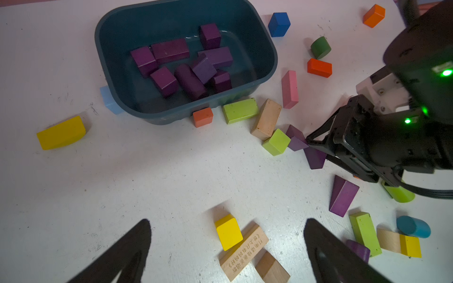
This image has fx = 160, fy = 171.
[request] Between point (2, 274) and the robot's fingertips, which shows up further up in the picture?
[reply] The robot's fingertips
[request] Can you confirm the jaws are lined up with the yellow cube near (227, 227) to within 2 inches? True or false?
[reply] False
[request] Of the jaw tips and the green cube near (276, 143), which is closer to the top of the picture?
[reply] The green cube near (276, 143)
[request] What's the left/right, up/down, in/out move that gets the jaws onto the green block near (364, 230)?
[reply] Right: 9.0 inches, down: 6.2 inches, forward: 4.3 inches
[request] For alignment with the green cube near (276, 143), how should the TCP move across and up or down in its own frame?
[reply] Right: 3.1 inches, down: 1.3 inches
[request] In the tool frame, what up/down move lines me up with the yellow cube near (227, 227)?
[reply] Down: 4.2 inches
